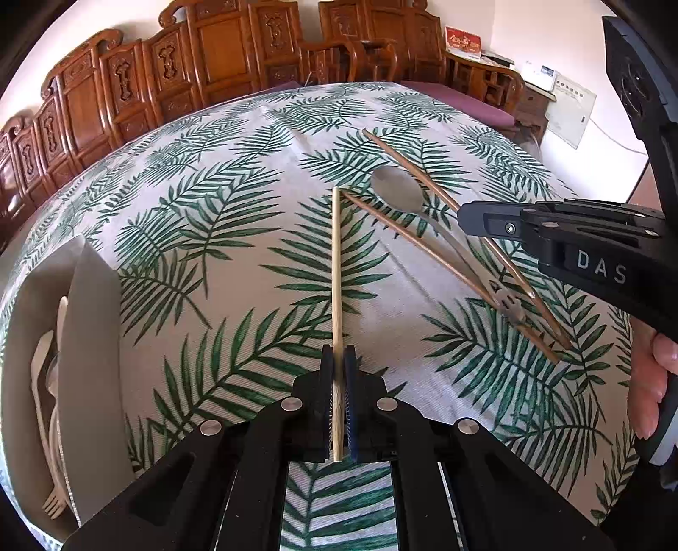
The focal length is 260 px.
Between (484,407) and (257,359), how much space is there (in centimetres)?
12.3

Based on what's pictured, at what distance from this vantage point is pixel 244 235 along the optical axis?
0.180 meters

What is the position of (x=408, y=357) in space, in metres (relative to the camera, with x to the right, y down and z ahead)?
(0.036, 0.036, 0.128)

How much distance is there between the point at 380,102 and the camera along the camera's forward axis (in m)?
0.375

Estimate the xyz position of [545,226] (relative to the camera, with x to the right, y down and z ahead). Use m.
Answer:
(0.073, -0.022, 0.069)

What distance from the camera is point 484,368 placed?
0.123m

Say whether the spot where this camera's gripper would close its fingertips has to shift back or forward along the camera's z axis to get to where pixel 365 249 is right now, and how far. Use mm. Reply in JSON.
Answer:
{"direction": "forward", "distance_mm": 40}

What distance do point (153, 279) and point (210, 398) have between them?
10.6cm

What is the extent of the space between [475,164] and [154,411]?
0.367 m

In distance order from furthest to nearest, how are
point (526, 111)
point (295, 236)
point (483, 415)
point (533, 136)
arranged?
1. point (533, 136)
2. point (526, 111)
3. point (295, 236)
4. point (483, 415)

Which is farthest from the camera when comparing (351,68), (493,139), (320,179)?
(351,68)

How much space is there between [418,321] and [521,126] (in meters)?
1.596

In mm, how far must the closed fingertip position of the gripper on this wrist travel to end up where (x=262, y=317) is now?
48

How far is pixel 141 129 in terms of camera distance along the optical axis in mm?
718

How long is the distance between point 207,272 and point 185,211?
0.271 feet

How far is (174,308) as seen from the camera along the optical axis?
0.475 feet

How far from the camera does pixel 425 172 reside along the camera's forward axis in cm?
23.0

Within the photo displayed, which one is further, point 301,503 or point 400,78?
point 400,78

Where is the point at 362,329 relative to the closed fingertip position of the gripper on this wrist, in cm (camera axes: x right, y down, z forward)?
(1.3, -1.3, 0.8)

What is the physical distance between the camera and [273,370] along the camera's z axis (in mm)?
125

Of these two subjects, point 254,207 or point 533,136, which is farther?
point 533,136

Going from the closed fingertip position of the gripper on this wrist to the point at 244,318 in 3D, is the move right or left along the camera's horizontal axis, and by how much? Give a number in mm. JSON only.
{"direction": "left", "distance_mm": 54}

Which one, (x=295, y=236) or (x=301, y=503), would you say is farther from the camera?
(x=295, y=236)

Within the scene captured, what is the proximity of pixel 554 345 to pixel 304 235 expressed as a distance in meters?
0.190

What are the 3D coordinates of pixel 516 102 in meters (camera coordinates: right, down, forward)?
(0.802, -0.838, 0.739)

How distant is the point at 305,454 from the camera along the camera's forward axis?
6.1 centimetres

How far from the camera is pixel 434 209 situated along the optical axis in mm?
196
